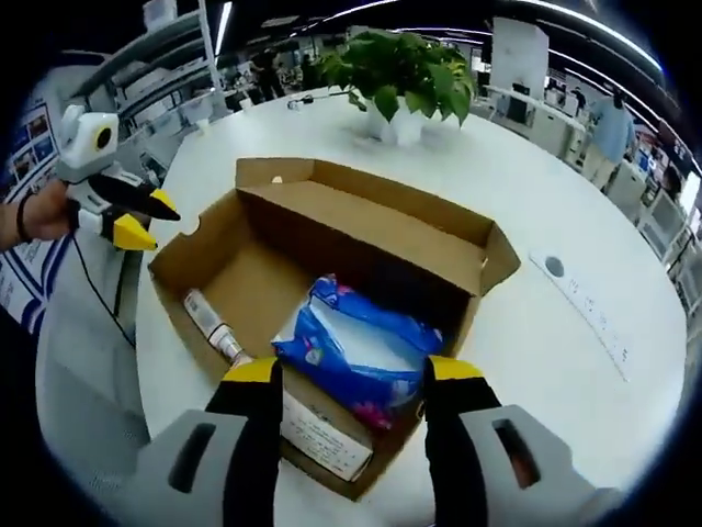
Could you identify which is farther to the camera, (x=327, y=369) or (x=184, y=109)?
(x=184, y=109)

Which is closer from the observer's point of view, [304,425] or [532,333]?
[304,425]

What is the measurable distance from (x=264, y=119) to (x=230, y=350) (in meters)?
0.994

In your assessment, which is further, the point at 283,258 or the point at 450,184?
the point at 450,184

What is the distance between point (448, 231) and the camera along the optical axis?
0.280 m

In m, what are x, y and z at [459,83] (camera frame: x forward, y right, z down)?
(0.339, 0.223, -0.366)

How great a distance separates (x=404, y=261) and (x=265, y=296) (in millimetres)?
170

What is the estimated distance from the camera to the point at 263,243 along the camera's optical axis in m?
0.312

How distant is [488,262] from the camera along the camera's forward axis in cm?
18.8

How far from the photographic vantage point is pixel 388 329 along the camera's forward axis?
171mm

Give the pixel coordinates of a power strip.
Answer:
(588,314)

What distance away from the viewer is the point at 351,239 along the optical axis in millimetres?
190

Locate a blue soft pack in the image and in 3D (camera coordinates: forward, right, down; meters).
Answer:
(357, 351), at (0.159, 0.004, 0.067)

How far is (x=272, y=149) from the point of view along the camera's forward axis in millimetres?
555

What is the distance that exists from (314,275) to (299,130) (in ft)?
1.904

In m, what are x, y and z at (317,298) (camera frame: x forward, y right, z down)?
(0.195, -0.030, 0.033)

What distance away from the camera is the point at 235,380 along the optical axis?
0.078 metres

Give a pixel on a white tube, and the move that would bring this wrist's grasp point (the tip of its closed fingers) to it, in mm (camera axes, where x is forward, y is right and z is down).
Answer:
(211,324), offset (77, -160, 13)

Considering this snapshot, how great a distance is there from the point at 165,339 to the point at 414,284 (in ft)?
1.046

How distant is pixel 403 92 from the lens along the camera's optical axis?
1.214 feet
